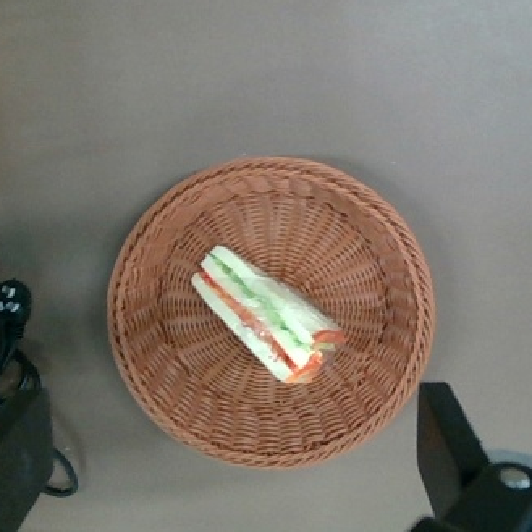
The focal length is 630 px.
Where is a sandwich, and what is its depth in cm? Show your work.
Pixel: (270, 314)
Endpoints: (240, 338), (284, 284)
Size in pixels = sqrt((284 - 240)**2 + (338 - 284)**2) = 70 px
True size ~ 6.0 cm
Distance = focal length * true size / size in pixels = 630 * 6.0 / 70 = 54.0 cm
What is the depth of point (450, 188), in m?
0.609
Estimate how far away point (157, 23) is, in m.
0.576
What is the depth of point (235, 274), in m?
0.557
